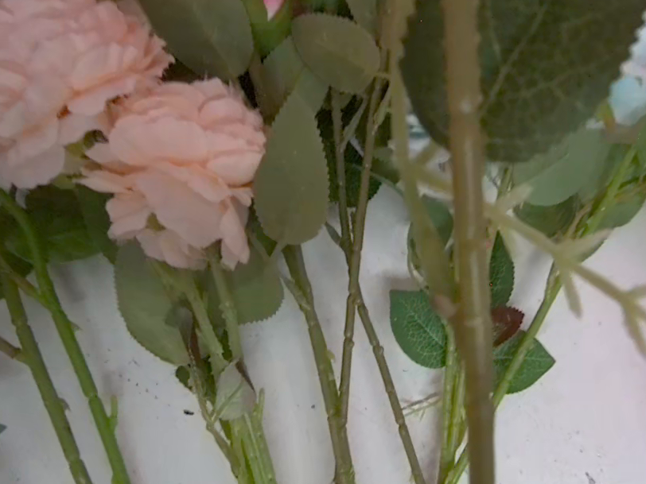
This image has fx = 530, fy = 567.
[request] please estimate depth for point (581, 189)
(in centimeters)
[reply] 23.8 centimeters or so.
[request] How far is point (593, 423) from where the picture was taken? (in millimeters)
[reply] Maybe 244 millimeters.
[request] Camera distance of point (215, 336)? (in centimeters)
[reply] Around 25.1 centimeters.
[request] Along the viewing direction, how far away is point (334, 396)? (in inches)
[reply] Somewhere near 9.4 inches.
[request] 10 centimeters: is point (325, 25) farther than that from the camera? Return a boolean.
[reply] true
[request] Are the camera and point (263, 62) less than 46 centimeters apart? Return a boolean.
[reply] true
